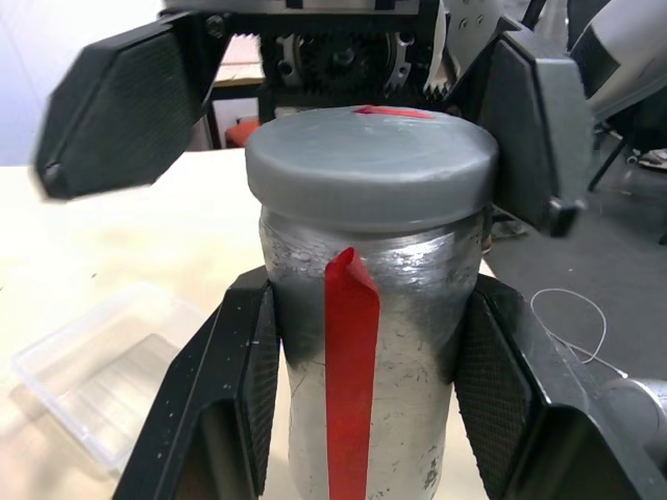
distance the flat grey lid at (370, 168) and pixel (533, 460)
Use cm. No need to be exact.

5cm.

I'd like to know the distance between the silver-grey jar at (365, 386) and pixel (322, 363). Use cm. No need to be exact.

1cm.

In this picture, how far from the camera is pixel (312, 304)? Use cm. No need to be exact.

7cm.

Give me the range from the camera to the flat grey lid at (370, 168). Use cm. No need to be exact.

6cm.

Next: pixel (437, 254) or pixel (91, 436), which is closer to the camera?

Pixel (437, 254).

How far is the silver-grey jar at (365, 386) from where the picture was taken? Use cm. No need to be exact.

8cm.

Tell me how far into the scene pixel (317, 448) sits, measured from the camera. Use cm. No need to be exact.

9cm.

